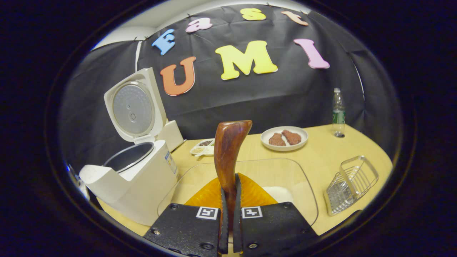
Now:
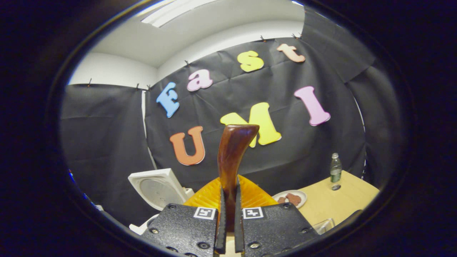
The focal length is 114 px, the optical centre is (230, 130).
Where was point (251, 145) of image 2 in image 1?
[245, 72]
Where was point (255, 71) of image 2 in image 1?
[257, 20]
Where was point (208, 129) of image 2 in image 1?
[201, 58]
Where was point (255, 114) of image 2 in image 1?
[252, 48]
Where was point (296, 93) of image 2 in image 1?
[296, 41]
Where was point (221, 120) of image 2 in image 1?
[216, 51]
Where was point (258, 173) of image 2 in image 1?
[251, 102]
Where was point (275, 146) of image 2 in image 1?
[270, 77]
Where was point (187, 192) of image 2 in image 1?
[169, 123]
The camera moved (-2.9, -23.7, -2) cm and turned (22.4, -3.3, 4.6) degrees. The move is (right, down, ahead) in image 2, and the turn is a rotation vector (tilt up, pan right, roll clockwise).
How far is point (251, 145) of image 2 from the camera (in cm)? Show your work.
In image 1: (245, 72)
Lens distortion: too large to triangulate
Depth ≈ 74.6 cm
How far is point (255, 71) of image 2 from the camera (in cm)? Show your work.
In image 1: (257, 20)
Lens distortion: too large to triangulate
Depth ≈ 79.2 cm
